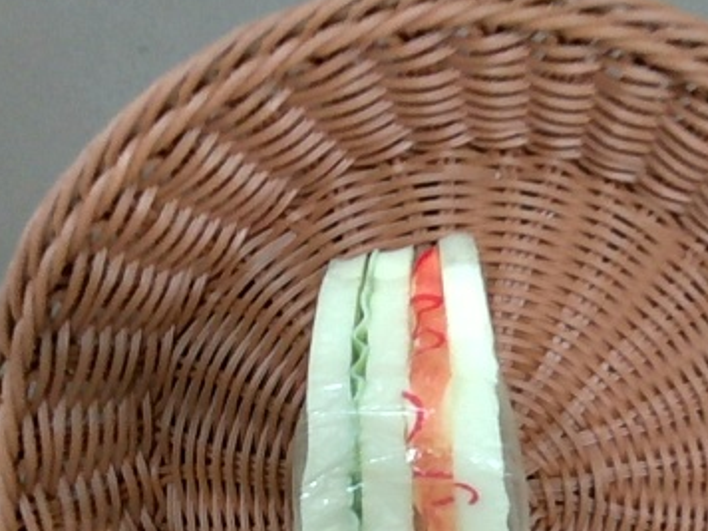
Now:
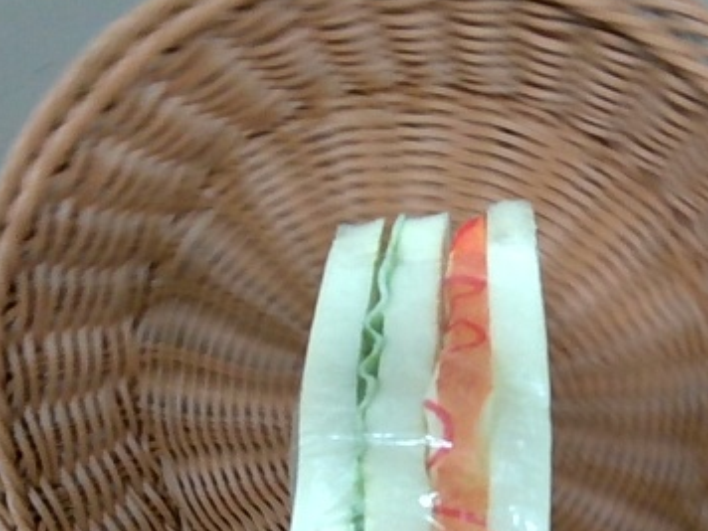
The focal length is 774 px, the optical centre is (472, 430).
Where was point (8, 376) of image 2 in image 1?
[34, 364]
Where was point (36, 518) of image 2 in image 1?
[21, 529]
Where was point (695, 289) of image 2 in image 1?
out of view
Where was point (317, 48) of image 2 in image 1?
[457, 94]
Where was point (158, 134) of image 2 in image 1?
[267, 142]
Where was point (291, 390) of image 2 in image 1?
hidden
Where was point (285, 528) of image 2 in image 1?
out of view
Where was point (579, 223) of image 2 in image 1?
[673, 327]
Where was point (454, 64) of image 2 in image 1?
[587, 143]
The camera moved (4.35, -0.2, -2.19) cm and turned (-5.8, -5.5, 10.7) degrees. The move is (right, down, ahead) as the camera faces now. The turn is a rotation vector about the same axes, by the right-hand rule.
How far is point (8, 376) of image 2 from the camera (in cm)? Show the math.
Same point in image 1: (34, 364)
Lens distortion: small
Without the rotation = (34, 364) rotated by (5.8, 5.5, -10.7) degrees = (112, 363)
Shift in x = 112 - 8 = 104 px
Pixels from centre = 112 - 472 = -360 px
Depth = (focal length × move right - pixels from centre × move ahead) / shift = (774 × 4.35 - (-360) × (-2.19)) / 104 = (3366.9 - 788.4) / 104 = 2578.5 / 104 = 24.8 cm
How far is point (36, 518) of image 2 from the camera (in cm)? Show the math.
Same point in image 1: (21, 529)
Lens distortion: small
Without the rotation = (21, 529) rotated by (5.8, 5.5, -10.7) degrees = (137, 518)
Shift in x = 137 - 36 = 101 px
Pixels from centre = 137 - 472 = -335 px
Depth = (focal length × move right - pixels from centre × move ahead) / shift = (774 × 4.35 - (-335) × (-2.19)) / 101 = (3366.9 - 733.65) / 101 = 2633.25 / 101 = 26.1 cm
